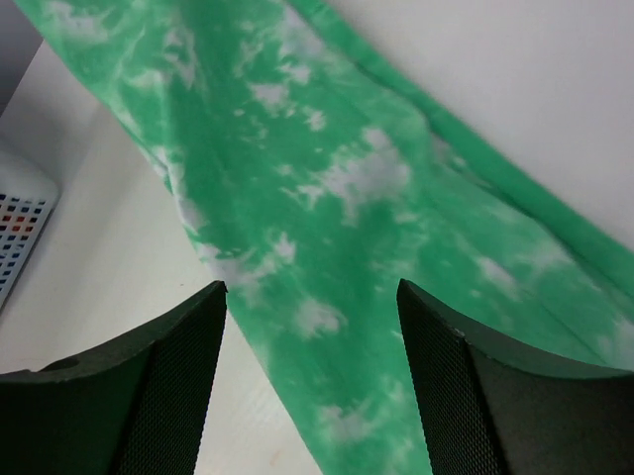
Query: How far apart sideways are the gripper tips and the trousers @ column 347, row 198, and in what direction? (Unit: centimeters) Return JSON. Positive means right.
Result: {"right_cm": 2.3}
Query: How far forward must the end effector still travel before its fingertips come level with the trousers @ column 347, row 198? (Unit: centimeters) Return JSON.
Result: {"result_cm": 10.0}
